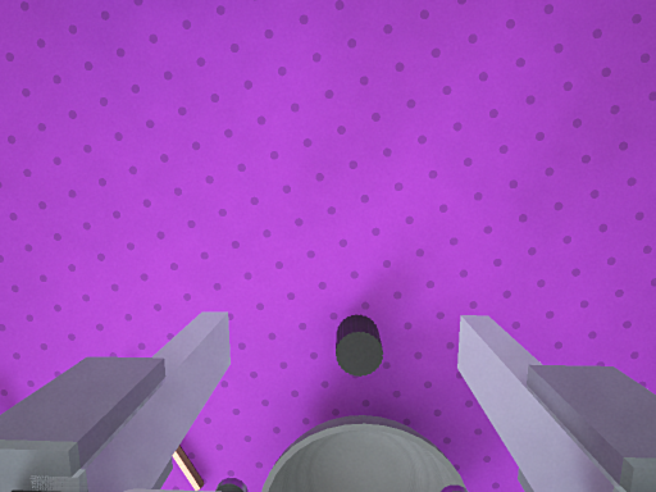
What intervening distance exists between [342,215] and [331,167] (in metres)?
0.02

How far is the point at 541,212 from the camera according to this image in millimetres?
173

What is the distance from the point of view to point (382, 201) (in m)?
0.17

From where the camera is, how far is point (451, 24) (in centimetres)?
16.1

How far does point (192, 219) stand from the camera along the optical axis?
0.18m

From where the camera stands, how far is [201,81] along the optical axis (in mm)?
170

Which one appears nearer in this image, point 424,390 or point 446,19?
point 446,19

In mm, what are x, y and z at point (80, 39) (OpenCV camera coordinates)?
(-113, -95, 169)

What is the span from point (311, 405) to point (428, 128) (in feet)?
0.49

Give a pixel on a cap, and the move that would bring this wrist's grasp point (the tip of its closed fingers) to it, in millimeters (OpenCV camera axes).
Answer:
(358, 346), offset (8, 8, 19)

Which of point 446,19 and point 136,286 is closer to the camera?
point 446,19

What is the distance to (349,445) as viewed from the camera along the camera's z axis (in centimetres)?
19.2

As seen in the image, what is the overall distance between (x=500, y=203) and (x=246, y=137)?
0.12m

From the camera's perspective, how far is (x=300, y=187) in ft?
0.58

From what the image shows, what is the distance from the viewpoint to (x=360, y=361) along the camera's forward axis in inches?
6.49

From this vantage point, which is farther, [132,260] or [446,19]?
[132,260]

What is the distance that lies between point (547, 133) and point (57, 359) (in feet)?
0.88

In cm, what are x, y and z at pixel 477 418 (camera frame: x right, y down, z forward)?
(7.7, 8.9, 19.1)
